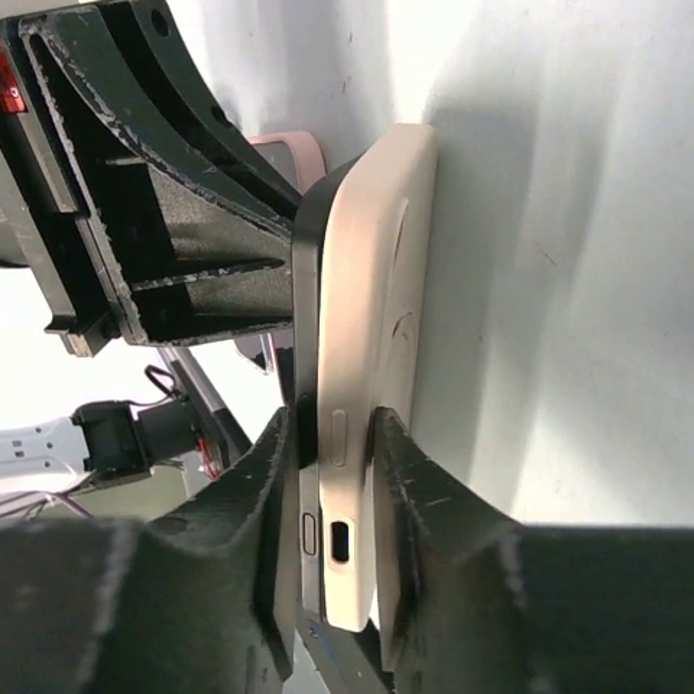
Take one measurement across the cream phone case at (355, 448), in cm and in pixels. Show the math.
Physical size ≈ 13.3 cm
Edges: (338, 625), (387, 133)
Apparent size = √((387 − 338)² + (625 − 133)²) = 494 px
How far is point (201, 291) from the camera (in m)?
0.195
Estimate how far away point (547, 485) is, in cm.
15.9
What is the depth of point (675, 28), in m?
0.098
